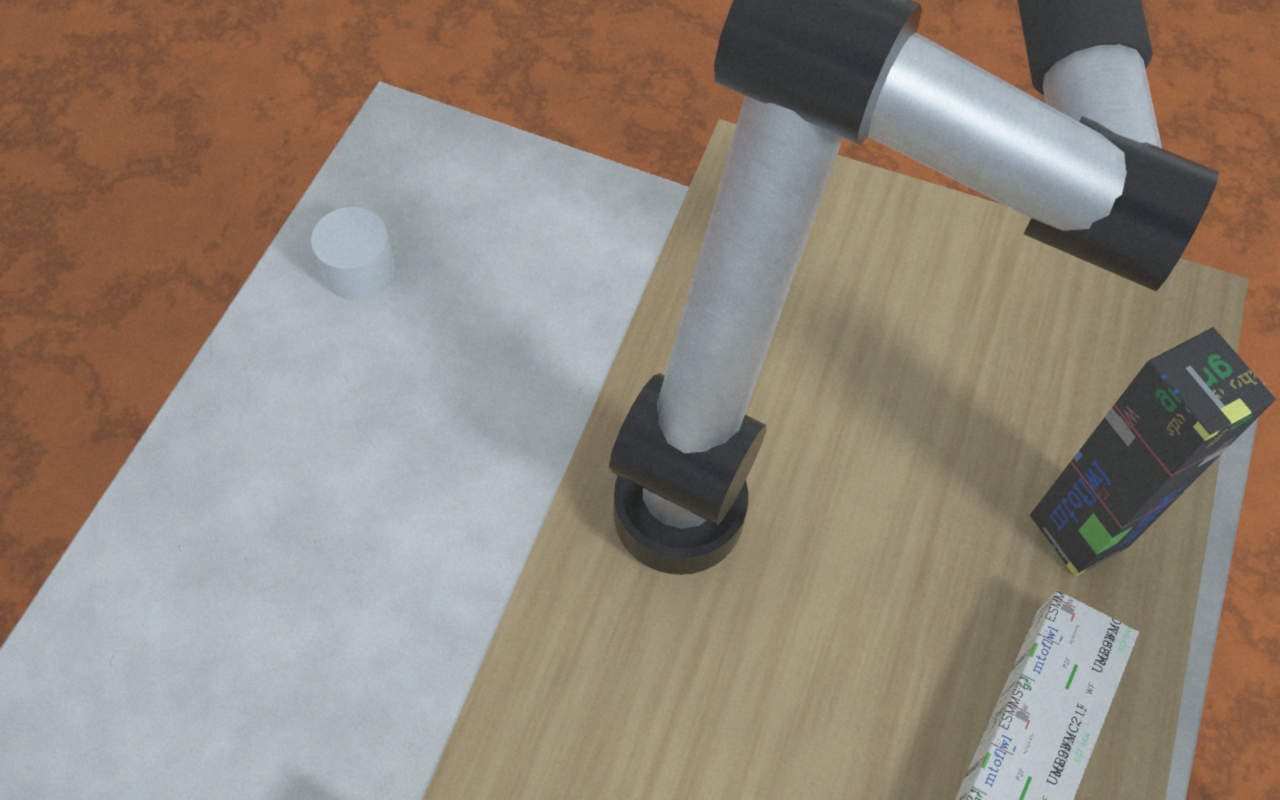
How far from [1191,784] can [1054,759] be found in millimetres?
1062

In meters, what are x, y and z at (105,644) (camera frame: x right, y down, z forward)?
(-0.299, 0.137, 0.710)

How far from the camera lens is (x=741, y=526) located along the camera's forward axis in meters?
0.723

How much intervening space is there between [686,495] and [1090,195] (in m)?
0.244

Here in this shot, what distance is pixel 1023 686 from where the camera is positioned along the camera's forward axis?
0.675m

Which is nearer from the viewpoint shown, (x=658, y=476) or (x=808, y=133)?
(x=808, y=133)

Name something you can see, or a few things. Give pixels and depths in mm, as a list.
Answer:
- cylinder [353, 253]: 796 mm

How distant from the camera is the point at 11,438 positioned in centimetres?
174.0

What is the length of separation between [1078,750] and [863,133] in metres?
0.353

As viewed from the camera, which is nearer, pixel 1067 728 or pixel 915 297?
pixel 1067 728

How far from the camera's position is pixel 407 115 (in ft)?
2.940

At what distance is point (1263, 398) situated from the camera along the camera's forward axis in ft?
1.938

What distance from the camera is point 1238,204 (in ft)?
6.550

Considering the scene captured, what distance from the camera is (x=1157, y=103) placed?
2090 mm

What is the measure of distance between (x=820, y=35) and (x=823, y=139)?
0.161ft

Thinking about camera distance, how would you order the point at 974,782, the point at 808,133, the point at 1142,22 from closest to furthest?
the point at 808,133 → the point at 1142,22 → the point at 974,782

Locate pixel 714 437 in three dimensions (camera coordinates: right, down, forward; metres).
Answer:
(0.038, 0.019, 0.640)

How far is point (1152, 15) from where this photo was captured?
2.185m
